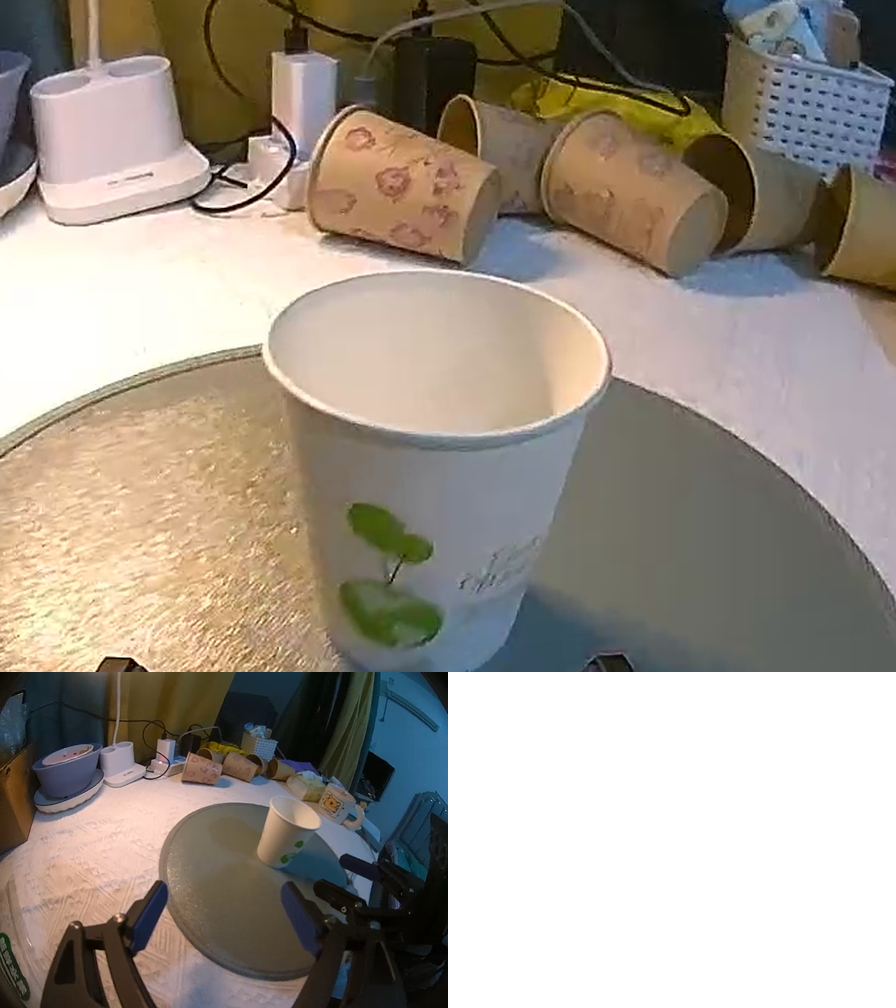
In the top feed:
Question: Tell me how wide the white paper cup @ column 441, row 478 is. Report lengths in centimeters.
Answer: 5.8 centimeters.

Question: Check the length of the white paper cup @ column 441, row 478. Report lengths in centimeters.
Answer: 9.4 centimeters.

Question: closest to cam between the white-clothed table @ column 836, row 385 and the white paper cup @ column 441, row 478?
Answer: The white paper cup.

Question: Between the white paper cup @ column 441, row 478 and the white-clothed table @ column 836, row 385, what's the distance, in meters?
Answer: 0.266 meters.

